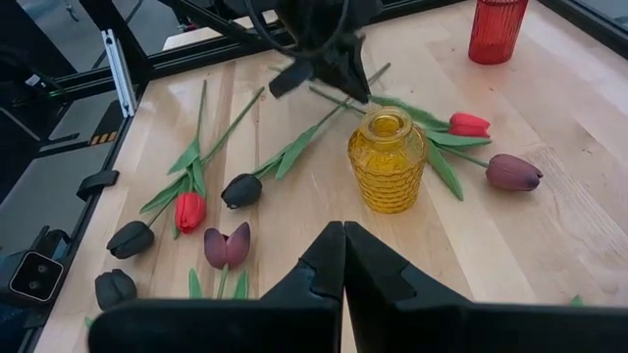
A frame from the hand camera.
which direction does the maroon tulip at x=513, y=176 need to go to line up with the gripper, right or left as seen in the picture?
Left.
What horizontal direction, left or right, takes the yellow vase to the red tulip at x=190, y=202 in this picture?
Left.
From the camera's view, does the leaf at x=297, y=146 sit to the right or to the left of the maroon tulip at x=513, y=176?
Left.
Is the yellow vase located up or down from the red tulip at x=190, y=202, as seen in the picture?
Up.
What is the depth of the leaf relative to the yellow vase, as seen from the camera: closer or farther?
Farther.
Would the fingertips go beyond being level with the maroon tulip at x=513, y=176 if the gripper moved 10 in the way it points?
Yes.
